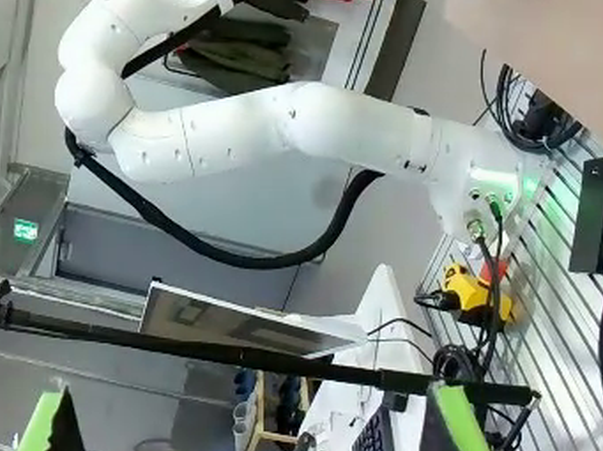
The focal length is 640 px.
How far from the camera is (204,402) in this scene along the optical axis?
3887 mm

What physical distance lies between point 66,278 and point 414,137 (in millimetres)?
4189

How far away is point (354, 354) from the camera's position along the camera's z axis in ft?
4.113

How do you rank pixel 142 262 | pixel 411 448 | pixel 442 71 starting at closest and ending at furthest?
pixel 411 448, pixel 442 71, pixel 142 262

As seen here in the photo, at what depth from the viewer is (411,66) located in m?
3.957

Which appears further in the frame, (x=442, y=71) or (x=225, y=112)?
(x=442, y=71)

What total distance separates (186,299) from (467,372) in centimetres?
47.7

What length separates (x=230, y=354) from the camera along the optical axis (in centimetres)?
63.3

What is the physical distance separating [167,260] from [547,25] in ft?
13.533

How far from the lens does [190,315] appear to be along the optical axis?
108.7cm

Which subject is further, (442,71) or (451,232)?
(442,71)

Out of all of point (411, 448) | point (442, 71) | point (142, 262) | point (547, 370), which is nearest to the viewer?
point (547, 370)

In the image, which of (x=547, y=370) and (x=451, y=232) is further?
(x=451, y=232)

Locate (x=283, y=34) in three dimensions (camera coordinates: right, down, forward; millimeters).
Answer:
(-99, -1214, 3965)

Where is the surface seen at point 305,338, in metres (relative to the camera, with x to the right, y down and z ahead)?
(0.008, 0.196, 1.103)

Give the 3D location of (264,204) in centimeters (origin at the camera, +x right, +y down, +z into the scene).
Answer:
(-26.2, -15.1, 457.1)

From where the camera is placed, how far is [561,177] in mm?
884

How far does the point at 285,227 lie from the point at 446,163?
370.4 cm

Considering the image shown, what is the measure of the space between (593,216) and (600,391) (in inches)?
8.63

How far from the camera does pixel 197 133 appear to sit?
896 mm

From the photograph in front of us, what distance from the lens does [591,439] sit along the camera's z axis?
685 millimetres

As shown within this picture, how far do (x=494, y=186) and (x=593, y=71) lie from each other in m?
0.363

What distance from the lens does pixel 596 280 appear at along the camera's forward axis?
0.754 meters
